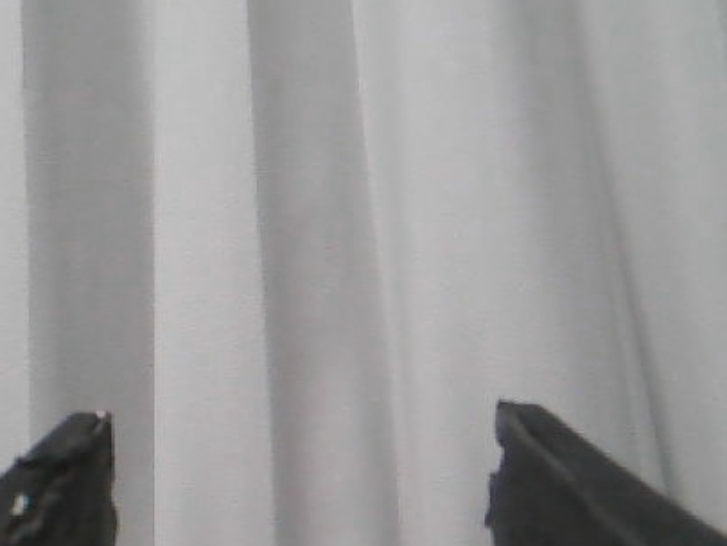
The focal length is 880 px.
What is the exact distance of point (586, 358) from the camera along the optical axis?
2.150 feet

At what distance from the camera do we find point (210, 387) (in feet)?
2.093

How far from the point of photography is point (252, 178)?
2.087 ft

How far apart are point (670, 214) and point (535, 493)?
2.015 feet

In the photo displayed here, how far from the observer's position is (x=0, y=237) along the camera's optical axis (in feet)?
2.053

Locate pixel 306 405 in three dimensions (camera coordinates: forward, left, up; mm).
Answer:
(656, 43, -98)

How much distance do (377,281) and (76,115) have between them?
0.257 meters

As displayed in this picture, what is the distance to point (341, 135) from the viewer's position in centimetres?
67.9

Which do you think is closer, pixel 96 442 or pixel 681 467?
pixel 96 442

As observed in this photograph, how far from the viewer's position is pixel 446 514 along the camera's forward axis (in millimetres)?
657

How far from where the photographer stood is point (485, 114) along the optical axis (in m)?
0.656

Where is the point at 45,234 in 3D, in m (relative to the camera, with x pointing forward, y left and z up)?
(0.626, 0.230, 0.028)

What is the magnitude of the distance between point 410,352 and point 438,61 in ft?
0.711

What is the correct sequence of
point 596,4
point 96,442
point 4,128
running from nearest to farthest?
point 96,442, point 4,128, point 596,4

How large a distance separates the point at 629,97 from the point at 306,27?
24.8cm

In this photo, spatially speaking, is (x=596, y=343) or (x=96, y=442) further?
(x=596, y=343)

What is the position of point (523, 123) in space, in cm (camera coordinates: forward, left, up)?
(64.9, -11.5, 10.8)

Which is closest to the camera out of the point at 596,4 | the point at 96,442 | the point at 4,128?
the point at 96,442

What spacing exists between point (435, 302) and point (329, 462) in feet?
0.465

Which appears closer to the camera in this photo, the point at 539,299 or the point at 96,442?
the point at 96,442

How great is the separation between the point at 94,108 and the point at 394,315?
0.274 m

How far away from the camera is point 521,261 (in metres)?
0.651

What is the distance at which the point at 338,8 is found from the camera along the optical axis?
2.235 feet
